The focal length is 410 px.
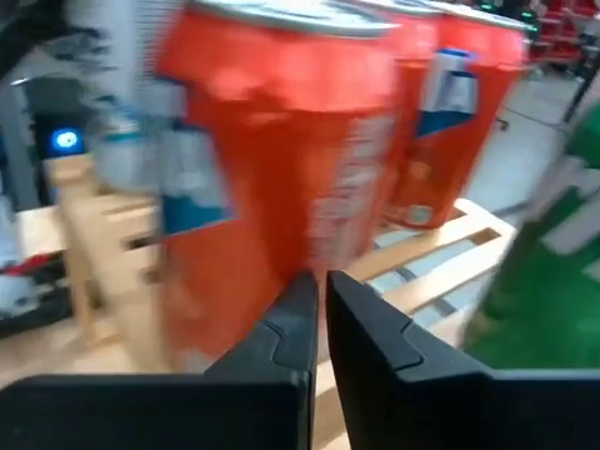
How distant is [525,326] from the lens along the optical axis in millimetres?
135

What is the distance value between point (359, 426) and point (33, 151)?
163.7 cm

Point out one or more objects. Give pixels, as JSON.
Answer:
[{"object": "red Fanta can", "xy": [270, 268]}]

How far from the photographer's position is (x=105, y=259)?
0.187 m

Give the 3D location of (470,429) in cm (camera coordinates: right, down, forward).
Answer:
(1.6, 1.9, 3.9)

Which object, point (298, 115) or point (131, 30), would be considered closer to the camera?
point (298, 115)

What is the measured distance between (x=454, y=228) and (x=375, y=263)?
0.078 m

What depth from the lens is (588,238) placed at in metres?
0.113

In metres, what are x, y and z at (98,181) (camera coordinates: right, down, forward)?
(-0.115, -0.025, 0.228)

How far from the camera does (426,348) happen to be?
0.216 feet

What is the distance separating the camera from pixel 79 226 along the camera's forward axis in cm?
20.4

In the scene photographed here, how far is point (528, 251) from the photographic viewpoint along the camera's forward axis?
5.27 inches

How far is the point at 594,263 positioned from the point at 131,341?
0.155 metres

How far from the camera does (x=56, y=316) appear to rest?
0.346 metres

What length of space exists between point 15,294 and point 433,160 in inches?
13.59

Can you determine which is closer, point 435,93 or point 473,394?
point 473,394

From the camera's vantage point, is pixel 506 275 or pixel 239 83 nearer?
pixel 239 83

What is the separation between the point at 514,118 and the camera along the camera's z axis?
450.9cm
